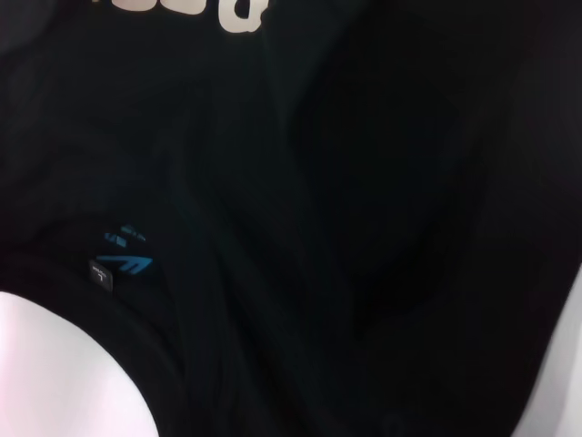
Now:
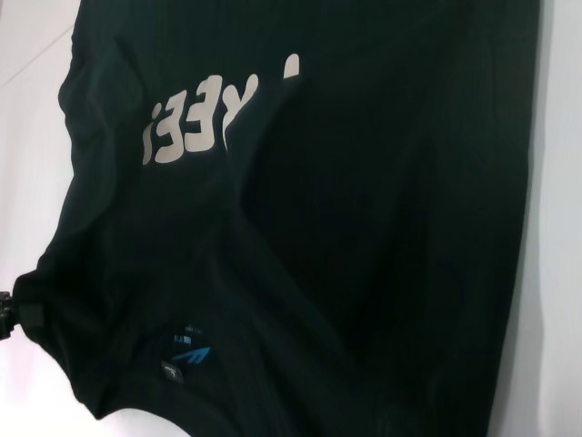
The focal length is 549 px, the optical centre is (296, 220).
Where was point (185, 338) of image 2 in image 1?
[119, 239]
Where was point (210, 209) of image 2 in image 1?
[183, 93]
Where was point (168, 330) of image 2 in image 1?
[96, 223]
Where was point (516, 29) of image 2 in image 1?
out of view
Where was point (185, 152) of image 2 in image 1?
[159, 6]
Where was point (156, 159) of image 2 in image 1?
[114, 1]
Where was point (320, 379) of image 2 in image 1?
[300, 339]
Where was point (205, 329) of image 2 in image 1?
[150, 236]
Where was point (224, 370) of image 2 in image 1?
[169, 292]
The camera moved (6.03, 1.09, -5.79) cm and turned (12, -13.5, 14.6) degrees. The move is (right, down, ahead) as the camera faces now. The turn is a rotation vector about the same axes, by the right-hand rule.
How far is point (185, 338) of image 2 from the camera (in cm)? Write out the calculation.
Match in image 1: (119, 239)
Lens distortion: small
Without the rotation = (119, 239) rotated by (-12, 13.5, -14.6) degrees = (274, 380)
Shift in x = 274 - 185 = 89 px
Pixels from centre = 274 - 296 = -22 px
Depth = (focal length · move right - pixels from centre · move ahead) / shift = (549 · 6.03 - (-22) · (-5.79)) / 89 = (3310.47 - 127.38) / 89 = 3183.09 / 89 = 35.8 cm
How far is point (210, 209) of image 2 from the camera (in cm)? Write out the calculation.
Match in image 1: (183, 93)
Lens distortion: small
Without the rotation = (183, 93) rotated by (-12, 13.5, -14.6) degrees = (301, 226)
Shift in x = 301 - 210 = 91 px
Pixels from centre = 301 - 296 = 5 px
Depth = (focal length · move right - pixels from centre · move ahead) / shift = (549 · 6.03 - 5 · (-5.79)) / 91 = (3310.47 - (-28.95)) / 91 = 3339.42 / 91 = 36.7 cm
